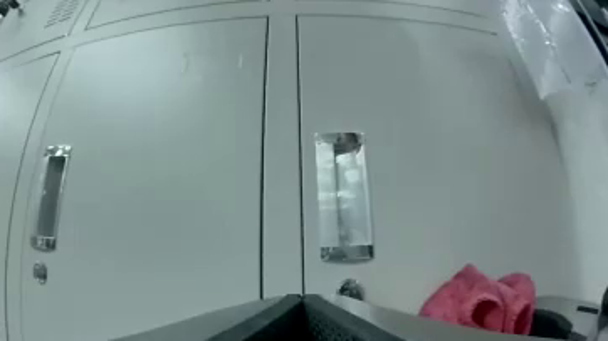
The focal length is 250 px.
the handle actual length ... 4 inches
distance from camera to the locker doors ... 8 inches
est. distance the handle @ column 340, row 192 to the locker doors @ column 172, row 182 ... 6 inches
